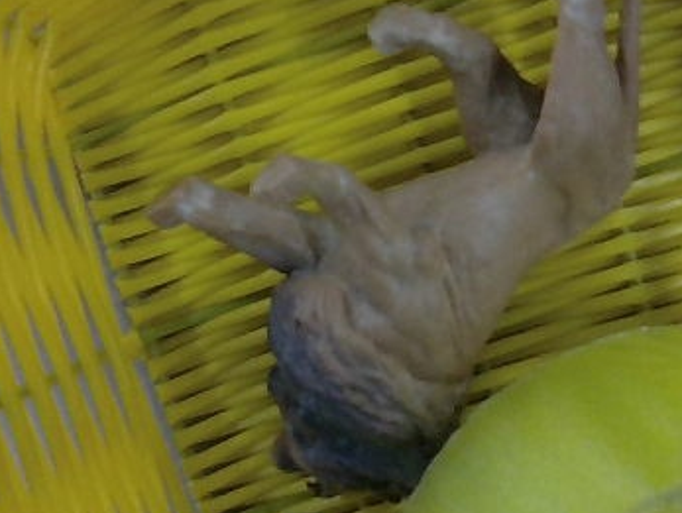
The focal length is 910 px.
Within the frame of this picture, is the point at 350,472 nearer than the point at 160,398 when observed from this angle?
Yes

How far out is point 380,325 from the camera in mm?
154

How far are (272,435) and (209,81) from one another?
3.01 inches

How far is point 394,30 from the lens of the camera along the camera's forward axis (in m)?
0.16

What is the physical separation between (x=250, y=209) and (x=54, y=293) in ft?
0.17

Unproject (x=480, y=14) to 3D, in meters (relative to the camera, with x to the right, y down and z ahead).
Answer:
(0.028, -0.049, 0.180)

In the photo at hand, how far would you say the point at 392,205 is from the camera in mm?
155

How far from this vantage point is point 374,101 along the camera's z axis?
0.615 ft

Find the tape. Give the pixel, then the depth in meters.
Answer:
(651, 447), 0.129 meters

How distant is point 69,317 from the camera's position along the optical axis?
191mm

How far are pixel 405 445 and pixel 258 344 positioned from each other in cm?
5.1

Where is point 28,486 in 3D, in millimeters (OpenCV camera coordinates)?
(-57, 42, 177)

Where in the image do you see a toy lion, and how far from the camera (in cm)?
(437,268), 15.5 cm

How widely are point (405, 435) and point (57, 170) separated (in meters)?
0.09

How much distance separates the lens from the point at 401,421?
157mm

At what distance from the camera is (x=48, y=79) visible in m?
0.20

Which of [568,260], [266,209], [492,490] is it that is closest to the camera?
[492,490]

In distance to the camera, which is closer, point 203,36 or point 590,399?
point 590,399

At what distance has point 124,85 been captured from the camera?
194 mm
